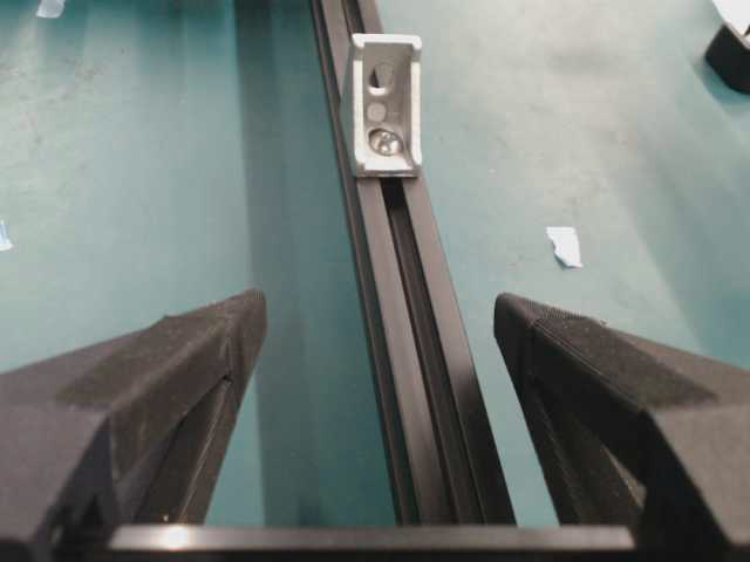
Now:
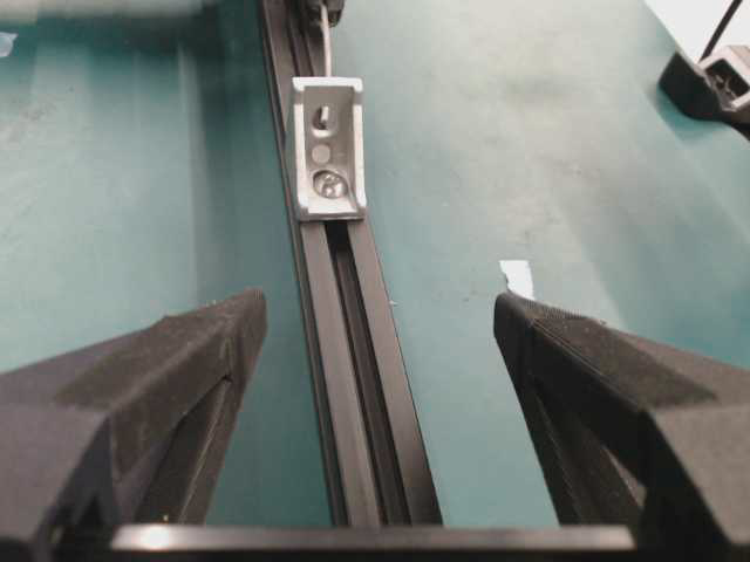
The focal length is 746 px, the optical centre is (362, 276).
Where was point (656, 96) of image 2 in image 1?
[703, 69]
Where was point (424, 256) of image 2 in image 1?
[472, 220]
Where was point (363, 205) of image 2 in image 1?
[419, 163]
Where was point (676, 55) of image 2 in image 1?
[724, 27]
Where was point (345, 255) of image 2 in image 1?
[400, 210]
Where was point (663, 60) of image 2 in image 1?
[710, 32]
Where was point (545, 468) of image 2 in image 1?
on the gripper
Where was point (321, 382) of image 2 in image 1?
[379, 332]
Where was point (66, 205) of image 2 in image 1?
[120, 161]
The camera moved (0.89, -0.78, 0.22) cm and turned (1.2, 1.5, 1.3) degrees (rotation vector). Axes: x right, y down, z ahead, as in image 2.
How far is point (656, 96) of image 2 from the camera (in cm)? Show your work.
Match in image 1: (703, 69)
Lens distortion: small
With the camera's turn undone = (703, 69) rotated by (-1.2, -1.5, -1.3) degrees = (673, 81)
Shift in x = 673 - 656 = 17 px
Pixels from centre = 673 - 362 = 311 px
Depth = (focal length * move right - pixels from centre * move ahead) / shift = (746 * 0.89 - 311 * 0.22) / 17 = (663.94 - 68.42) / 17 = 595.52 / 17 = 35.0 cm
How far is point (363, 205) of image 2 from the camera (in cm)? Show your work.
Match in image 1: (419, 163)
Lens distortion: small
With the camera's turn undone = (419, 163) rotated by (-1.2, -1.5, -1.3) degrees = (397, 178)
Shift in x = 397 - 363 = 34 px
Pixels from centre = 397 - 362 = 35 px
Depth = (focal length * move right - pixels from centre * move ahead) / shift = (746 * 0.89 - 35 * 0.22) / 34 = (663.94 - 7.7) / 34 = 656.24 / 34 = 19.3 cm
